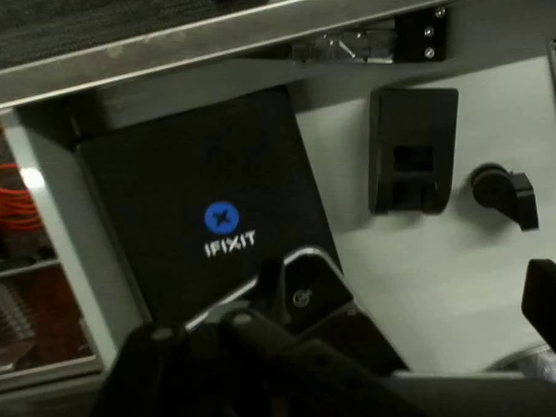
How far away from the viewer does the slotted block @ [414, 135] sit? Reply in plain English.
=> The slotted block @ [414, 135] has a depth from the camera of 25.2 cm.
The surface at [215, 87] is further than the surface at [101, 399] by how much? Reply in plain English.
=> Measured from the camera, the surface at [215, 87] sits behind the surface at [101, 399] by 20.5 cm.
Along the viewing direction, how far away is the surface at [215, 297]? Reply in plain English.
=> The z-distance from the camera to the surface at [215, 297] is 29.6 cm.
